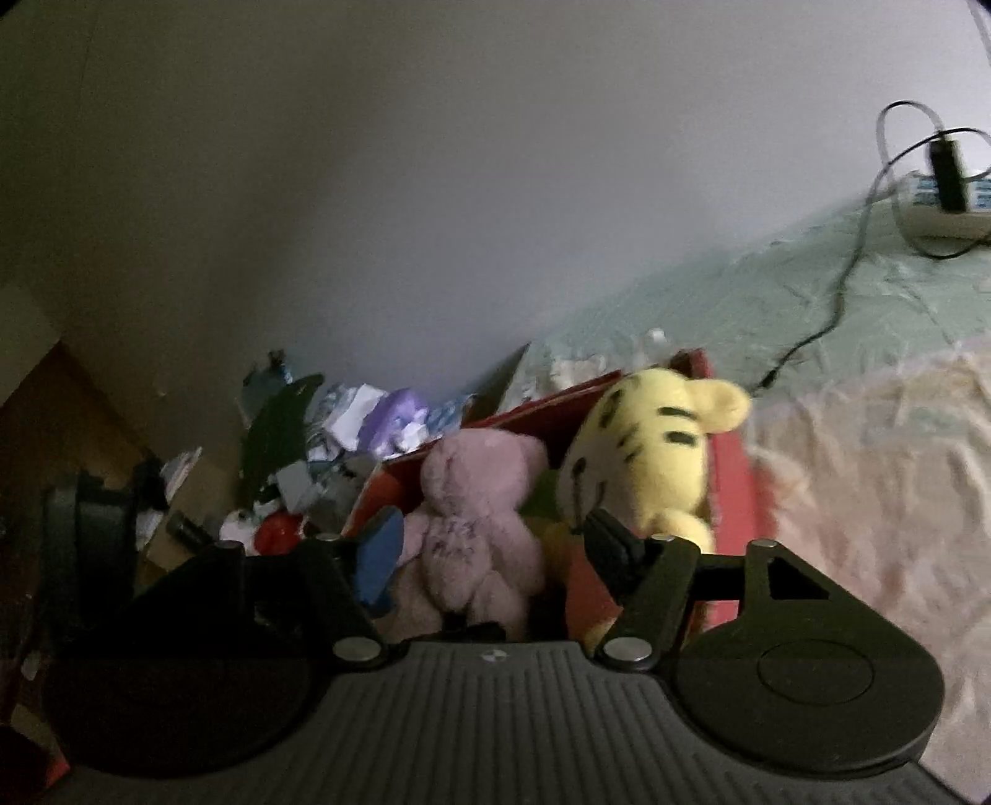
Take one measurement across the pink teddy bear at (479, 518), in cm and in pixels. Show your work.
True size ≈ 10.3 cm
Edges: (464, 613), (495, 430)
Size in pixels = √((495 - 464)² + (613 - 430)²) = 186 px
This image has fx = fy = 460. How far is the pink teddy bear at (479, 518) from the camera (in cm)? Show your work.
Distance from the camera = focal length × true size / size in pixels = 460 × 10.3 / 186 = 25.5 cm
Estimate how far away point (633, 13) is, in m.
0.365
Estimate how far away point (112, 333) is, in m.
1.259
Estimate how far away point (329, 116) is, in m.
0.562
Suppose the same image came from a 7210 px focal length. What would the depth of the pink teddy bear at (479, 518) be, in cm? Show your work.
Distance from the camera = focal length × true size / size in pixels = 7210 × 10.3 / 186 = 399.3 cm
